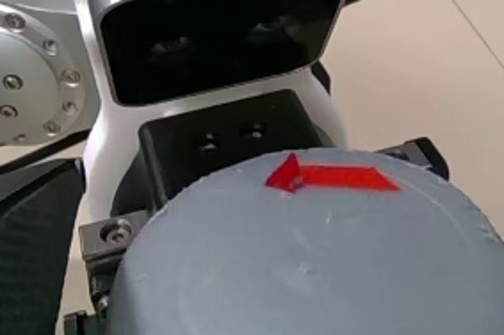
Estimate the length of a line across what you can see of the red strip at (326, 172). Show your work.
Actual span ~ 1.4 cm
Edge pixels: (273, 172), (380, 172)
Apparent span = 380 - 273 = 107 px
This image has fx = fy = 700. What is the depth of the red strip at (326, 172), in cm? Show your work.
Distance from the camera = focal length * actual span / apparent span = 700 * 1.4 / 107 = 9.2 cm
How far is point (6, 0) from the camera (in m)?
0.194
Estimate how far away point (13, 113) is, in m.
0.216
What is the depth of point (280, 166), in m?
0.096
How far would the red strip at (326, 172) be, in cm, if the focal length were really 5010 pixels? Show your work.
Distance from the camera = focal length * actual span / apparent span = 5010 * 1.4 / 107 = 65.6 cm
